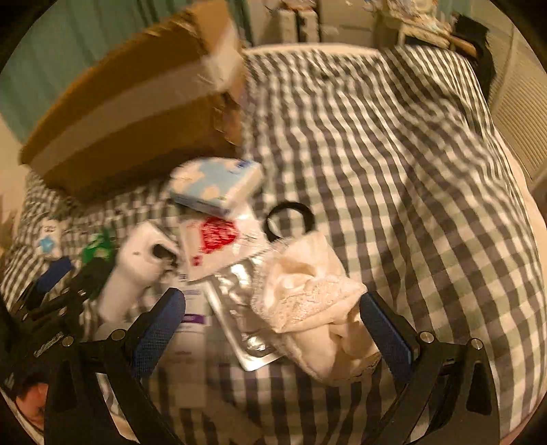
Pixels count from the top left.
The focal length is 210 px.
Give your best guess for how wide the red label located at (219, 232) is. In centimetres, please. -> 2.8 cm
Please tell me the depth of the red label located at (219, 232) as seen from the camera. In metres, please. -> 0.156 m
